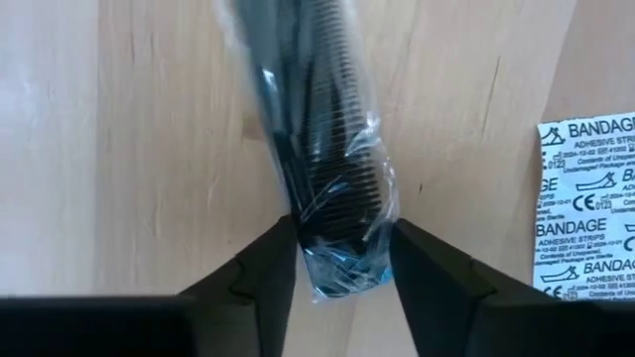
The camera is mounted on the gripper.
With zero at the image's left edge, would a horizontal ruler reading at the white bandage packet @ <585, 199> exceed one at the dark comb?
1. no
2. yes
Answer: 2. yes
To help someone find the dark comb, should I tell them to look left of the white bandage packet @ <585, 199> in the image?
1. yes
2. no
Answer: 1. yes
